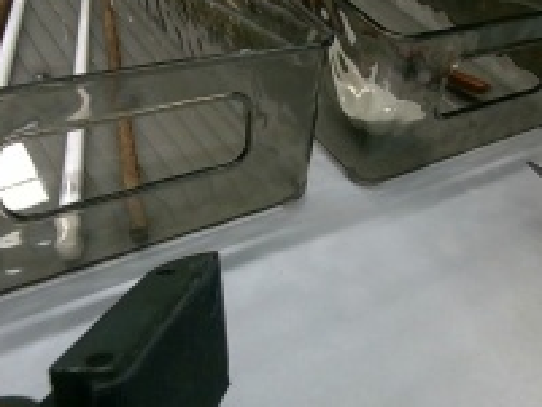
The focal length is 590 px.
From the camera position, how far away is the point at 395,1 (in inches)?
17.17

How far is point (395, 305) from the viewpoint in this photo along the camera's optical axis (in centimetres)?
22.2

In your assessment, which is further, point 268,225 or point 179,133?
point 179,133

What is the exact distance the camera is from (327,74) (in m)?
0.267

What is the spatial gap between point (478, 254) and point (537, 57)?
124 millimetres

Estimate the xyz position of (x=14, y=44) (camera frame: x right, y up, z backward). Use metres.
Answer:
(-0.128, 0.080, -0.334)

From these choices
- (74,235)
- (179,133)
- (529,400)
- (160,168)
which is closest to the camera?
(529,400)

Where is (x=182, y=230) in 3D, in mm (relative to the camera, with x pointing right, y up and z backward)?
(-33, -11, -238)

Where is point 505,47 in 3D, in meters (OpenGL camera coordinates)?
(0.107, 0.072, -0.258)

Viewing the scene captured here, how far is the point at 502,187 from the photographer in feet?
0.931

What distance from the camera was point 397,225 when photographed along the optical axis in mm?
257

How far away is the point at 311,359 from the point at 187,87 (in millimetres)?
99

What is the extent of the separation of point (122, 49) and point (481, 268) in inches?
8.91

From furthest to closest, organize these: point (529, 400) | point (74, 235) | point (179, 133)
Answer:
point (179, 133)
point (74, 235)
point (529, 400)

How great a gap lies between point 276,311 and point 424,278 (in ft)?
0.209

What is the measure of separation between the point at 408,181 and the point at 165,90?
133 mm

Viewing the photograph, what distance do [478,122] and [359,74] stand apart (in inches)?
3.11

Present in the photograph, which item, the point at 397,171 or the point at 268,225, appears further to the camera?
the point at 397,171

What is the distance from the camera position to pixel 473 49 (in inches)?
9.74

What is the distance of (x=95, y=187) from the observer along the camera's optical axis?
9.92 inches

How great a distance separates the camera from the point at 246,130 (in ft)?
0.733

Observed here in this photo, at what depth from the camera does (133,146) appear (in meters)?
0.269
